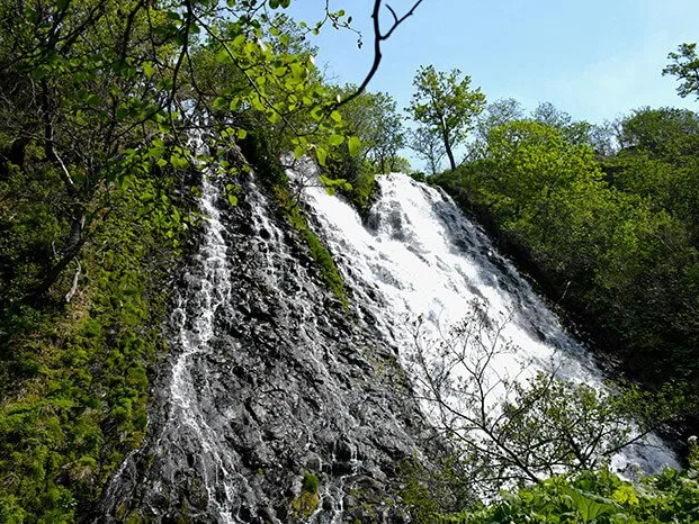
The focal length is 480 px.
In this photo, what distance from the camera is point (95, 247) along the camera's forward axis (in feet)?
34.3

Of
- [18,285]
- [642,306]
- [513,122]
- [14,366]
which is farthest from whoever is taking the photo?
[513,122]

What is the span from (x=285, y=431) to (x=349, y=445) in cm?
121

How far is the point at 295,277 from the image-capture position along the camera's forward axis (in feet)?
43.1

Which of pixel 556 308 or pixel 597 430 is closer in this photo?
pixel 597 430

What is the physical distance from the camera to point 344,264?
1536 cm

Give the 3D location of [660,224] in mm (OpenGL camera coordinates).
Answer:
(11127, 1351, -17307)

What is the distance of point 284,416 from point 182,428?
187 centimetres

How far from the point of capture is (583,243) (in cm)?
2006

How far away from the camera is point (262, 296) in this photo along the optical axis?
11.8 metres

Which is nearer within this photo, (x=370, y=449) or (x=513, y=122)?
(x=370, y=449)

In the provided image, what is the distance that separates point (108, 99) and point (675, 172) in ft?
71.6

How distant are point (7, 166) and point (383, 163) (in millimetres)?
24226

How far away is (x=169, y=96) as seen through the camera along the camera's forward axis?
7.19 feet

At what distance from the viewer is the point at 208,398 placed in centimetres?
861

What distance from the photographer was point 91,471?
6576 millimetres

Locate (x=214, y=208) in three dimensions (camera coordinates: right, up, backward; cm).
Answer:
(-404, 160, -1431)

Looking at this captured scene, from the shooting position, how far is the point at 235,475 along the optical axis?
24.4 feet

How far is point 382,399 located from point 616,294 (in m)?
11.6

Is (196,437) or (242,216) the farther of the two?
(242,216)

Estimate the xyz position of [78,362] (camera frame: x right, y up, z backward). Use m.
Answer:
(-4.53, -1.68, -7.96)

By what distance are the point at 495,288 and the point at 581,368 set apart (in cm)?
406

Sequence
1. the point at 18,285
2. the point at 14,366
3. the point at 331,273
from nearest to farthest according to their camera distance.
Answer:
the point at 14,366
the point at 18,285
the point at 331,273
